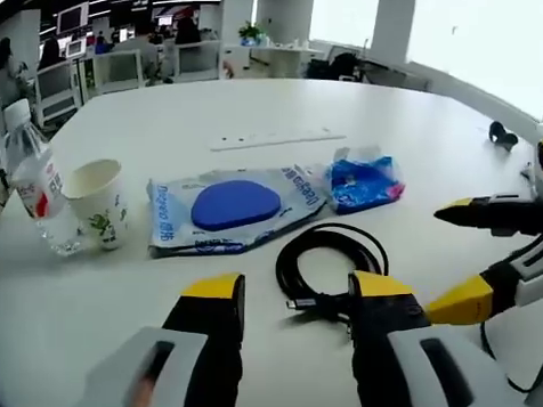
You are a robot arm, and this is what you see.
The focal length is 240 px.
The paper cup seen at (99, 195) or the white power strip seen at (226, 143): which one is nearer the camera? Tell me briefly.
=> The paper cup, it seems.
Depth to the blue disc seen at (234, 203), please. Answer in a sentence.
=> I'd say 287 millimetres.
how long is the blue disc seen at (234, 203) actually, not in the image
Tell me briefly.
=> 110 millimetres or so.
